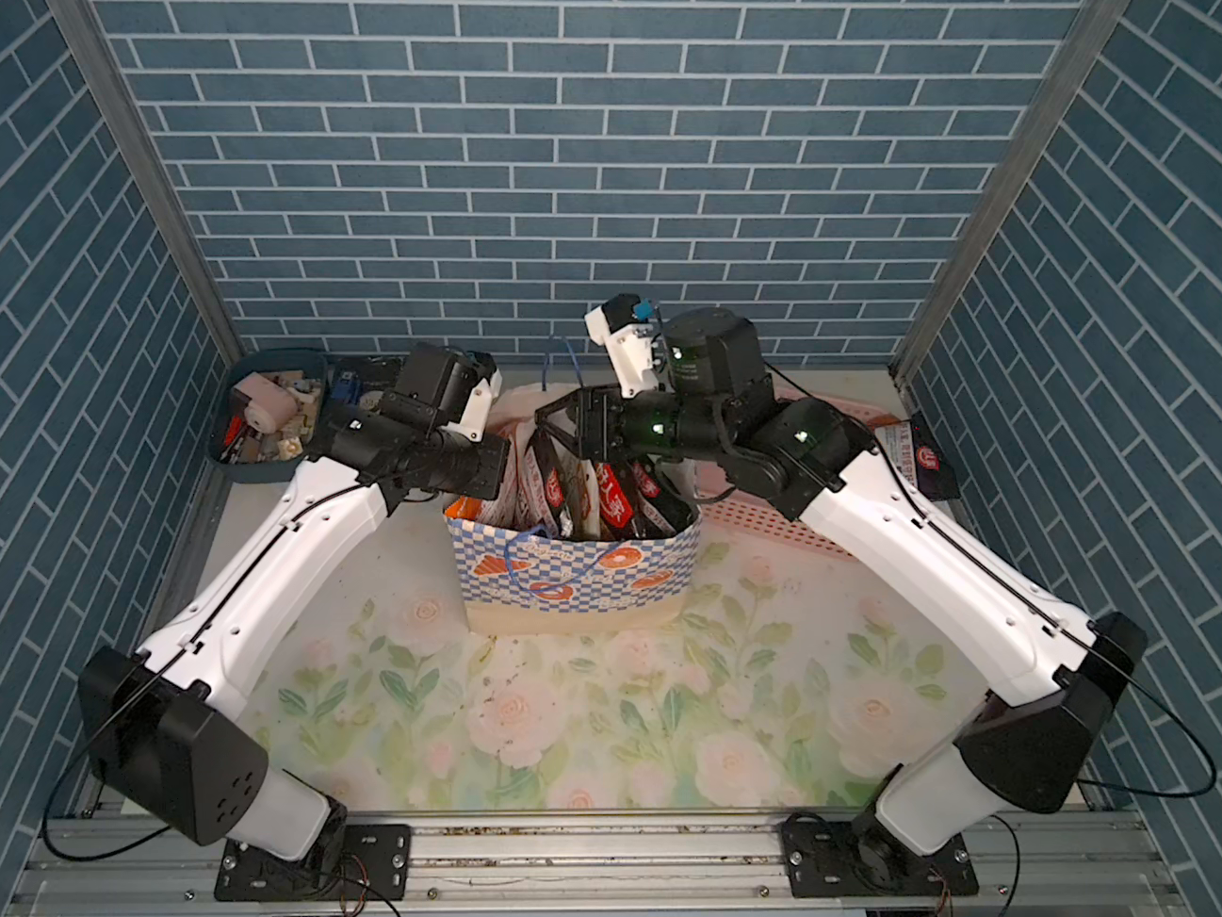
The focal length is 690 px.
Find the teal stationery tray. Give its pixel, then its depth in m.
(275, 400), 1.108 m
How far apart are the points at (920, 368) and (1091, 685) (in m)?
0.939
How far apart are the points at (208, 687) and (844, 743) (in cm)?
74.3
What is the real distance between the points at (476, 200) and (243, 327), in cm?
48.1
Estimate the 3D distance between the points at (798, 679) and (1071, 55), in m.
0.839
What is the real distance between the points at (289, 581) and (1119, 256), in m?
0.958
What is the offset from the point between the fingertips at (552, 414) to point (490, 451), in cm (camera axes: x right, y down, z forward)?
-6.2, 3.8, -0.3
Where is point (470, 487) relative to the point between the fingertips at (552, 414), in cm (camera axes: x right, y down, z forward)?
-8.3, 7.4, 0.1
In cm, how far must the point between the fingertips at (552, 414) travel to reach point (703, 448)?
18.1
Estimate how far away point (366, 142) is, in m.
0.953
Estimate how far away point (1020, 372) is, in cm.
97.1
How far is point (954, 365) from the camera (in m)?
1.137
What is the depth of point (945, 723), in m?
0.855
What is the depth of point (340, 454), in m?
0.525
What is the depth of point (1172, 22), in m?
0.746
